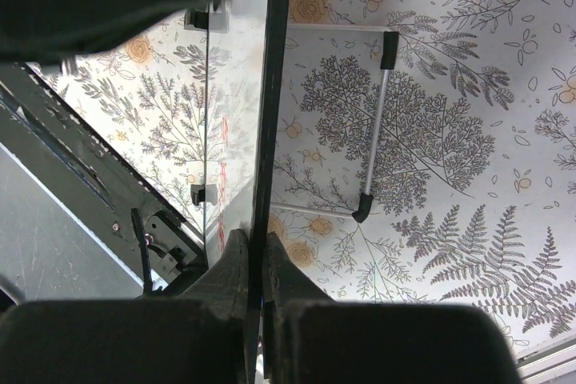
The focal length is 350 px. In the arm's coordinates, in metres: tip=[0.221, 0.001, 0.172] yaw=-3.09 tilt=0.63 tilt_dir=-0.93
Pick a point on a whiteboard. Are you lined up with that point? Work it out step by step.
Whiteboard: pixel (267, 120)
Going straight down, the gripper lands at: (335, 149)
Offset right in the image ≈ 0.012 m, after correcting for the viewing angle (in raw pixels, the point is left of the landing spot)
Offset up in the image ≈ 0.053 m
Image right, in the arm's axes = (cos(yaw), sin(yaw)) = (cos(-3.09), sin(-3.09)) = (-0.999, -0.052)
Image up, in the arm's axes = (-sin(yaw), cos(yaw)) = (0.052, -0.999)
Move = offset right × image right + offset up × image up = 0.012 × (-0.999, -0.052) + 0.053 × (0.052, -0.999) = (-0.009, -0.054) m
Target = tip + move = (0.221, 0.001) + (-0.009, -0.054) = (0.212, -0.053) m
Length of the move = √((-0.009)² + (-0.054)²) = 0.055 m
Lined up (within 0.02 m)? 0.055 ≥ 0.02, so no
